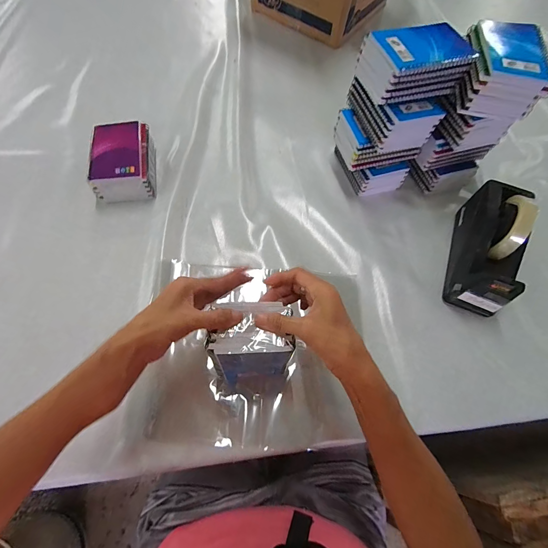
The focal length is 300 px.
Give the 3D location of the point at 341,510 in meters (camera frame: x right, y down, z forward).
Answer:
(0.105, 0.368, 0.472)

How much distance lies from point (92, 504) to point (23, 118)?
115.7 cm

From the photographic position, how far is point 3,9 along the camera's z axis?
0.793 meters

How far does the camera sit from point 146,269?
1.579 feet

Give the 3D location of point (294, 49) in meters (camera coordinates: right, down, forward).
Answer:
(0.056, -0.609, 0.820)

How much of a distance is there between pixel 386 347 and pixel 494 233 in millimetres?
238

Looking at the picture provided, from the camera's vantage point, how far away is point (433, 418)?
425mm

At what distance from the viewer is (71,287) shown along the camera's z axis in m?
0.468

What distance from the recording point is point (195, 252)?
19.51 inches

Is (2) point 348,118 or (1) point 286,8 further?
(1) point 286,8

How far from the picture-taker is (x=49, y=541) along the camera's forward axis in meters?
0.812

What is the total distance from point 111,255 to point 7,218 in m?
0.201

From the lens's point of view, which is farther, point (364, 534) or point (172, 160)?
point (172, 160)

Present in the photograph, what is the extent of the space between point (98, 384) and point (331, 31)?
93.7 cm

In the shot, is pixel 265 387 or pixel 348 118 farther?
pixel 348 118

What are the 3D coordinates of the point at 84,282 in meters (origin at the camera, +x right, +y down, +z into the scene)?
(-0.295, 0.013, 0.471)

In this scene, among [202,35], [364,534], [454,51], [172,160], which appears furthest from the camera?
[202,35]

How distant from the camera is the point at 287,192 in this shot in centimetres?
57.1

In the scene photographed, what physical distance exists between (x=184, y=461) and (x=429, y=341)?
38.6 cm

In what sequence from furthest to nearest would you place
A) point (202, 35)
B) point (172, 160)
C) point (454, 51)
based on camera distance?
point (202, 35), point (172, 160), point (454, 51)

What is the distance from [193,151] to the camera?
2.011 ft

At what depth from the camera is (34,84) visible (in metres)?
0.669

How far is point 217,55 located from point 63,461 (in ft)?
2.932
